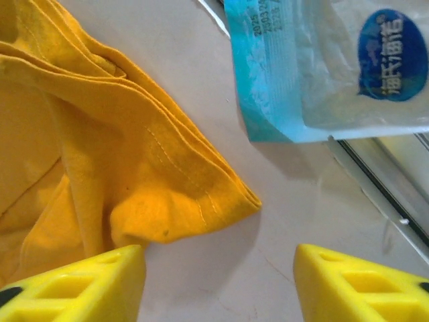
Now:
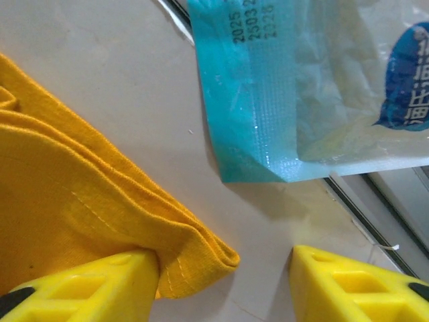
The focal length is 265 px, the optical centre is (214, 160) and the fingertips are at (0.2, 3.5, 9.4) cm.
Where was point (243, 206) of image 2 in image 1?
[266, 163]
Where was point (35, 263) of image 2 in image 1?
[129, 186]
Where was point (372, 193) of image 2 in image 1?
[384, 156]
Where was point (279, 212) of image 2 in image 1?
[294, 172]
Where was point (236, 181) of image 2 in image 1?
[259, 141]
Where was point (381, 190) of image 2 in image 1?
[391, 154]
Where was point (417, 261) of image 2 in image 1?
out of view
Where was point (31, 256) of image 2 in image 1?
[127, 181]
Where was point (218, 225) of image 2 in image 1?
[246, 175]
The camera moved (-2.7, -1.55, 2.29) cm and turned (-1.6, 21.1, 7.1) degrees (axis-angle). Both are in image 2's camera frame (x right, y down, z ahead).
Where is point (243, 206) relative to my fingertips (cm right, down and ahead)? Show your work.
Same point in image 1: (266, 163)
Lens distortion: small
Without the rotation = (266, 163) rotated by (1.6, -21.1, -7.1) degrees = (167, 155)
Disparity in x = 167 - 243 = -76 px
Pixels from centre = 167 - 214 = -47 px
Depth = (focal length * move right - pixels from centre * move ahead) / disparity = (265 * (-2.7) - (-47) * 2.29) / (-76) = (-715.5 - (-107.63)) / (-76) = -607.87 / (-76) = 8.0 cm
Right of the camera = (x - centre x) * depth / focal length = (243 - 214) * 8.0 / 265 = 0.9 cm
Down from the camera = (y - centre y) * depth / focal length = (206 - 160) * 8.0 / 265 = 1.4 cm
Offset = (right, down, depth) - fingertips = (0.9, 1.4, 8.0) - (0.2, 3.5, 9.4) = (0.7, -2.1, -1.4) cm
Would closing now pinch that exact spot? no
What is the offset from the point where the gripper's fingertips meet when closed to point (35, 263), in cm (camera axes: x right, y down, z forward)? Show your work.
Same point in image 1: (129, 186)
Lens distortion: small
Without the rotation = (129, 186) rotated by (1.6, -21.1, -7.1) degrees = (6, 203)
Disparity in y = 203 - 263 = -60 px
Pixels from centre = 203 - 160 = 43 px
Depth = (focal length * move down - pixels from centre * move ahead) / disparity = (265 * (-1.55) - 43 * 2.29) / (-60) = (-410.75 - 98.47) / (-60) = -509.22 / (-60) = 8.5 cm
Right of the camera: about -5.9 cm
Down from the camera: about 3.3 cm
Offset = (right, down, depth) - fingertips = (-5.9, 3.3, 8.5) - (0.2, 3.5, 9.4) = (-6.1, -0.2, -0.9) cm
Would closing now pinch that exact spot? no
